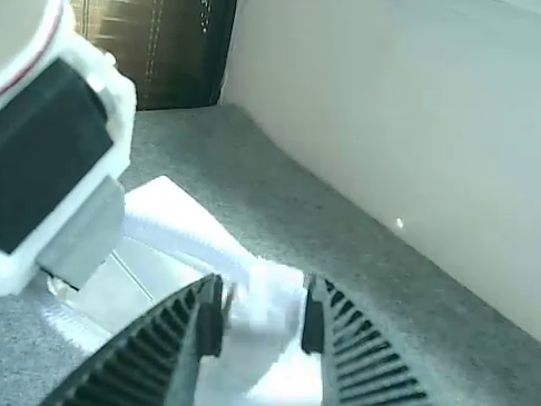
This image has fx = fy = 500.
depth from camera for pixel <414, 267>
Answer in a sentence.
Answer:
I'd say 49.0 cm.
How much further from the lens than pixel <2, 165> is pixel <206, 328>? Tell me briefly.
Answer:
By about 3.4 cm.
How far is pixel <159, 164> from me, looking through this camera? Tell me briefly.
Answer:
About 54.9 cm.
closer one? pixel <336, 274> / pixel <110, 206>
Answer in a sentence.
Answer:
Pixel <110, 206> is the nearer one.
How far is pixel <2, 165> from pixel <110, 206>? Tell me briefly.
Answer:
Around 3.3 cm, point to point.
